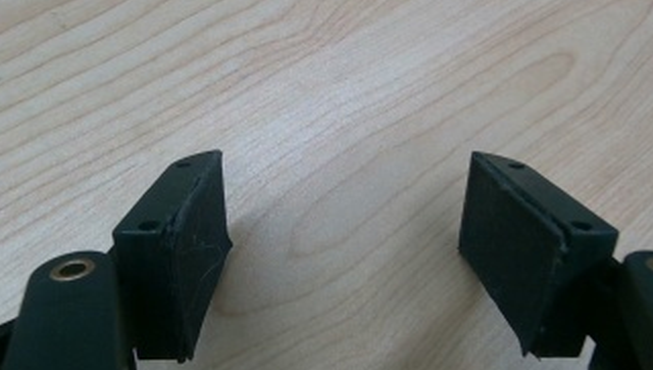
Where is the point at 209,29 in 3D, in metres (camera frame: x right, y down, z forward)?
(-0.036, -0.047, 0.137)

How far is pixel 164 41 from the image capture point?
134mm

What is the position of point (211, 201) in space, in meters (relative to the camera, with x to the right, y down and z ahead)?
(-0.023, 0.003, 0.087)

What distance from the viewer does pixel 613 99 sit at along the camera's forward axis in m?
0.13

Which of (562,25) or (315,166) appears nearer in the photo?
(315,166)

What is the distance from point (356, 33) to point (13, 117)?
3.94 inches

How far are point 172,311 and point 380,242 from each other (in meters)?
0.05

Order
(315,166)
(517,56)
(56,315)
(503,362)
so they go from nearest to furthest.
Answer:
(56,315), (503,362), (315,166), (517,56)

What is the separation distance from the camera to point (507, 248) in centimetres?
8.1

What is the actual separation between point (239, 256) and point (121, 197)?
34mm

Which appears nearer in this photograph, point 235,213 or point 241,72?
point 235,213

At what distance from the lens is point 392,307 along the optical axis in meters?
0.10

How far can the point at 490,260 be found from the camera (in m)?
0.09

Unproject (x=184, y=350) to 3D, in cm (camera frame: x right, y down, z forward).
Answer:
(-2.4, 2.8, 7.3)

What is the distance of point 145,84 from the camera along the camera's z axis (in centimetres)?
12.6

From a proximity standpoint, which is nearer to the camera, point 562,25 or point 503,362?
point 503,362

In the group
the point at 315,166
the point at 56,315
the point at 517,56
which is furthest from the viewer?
the point at 517,56

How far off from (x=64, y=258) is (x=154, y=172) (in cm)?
4.7

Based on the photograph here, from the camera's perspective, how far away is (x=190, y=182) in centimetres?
8.1

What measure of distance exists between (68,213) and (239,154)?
0.04 m

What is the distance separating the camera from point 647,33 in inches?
5.58

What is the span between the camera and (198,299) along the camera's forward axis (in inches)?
3.11
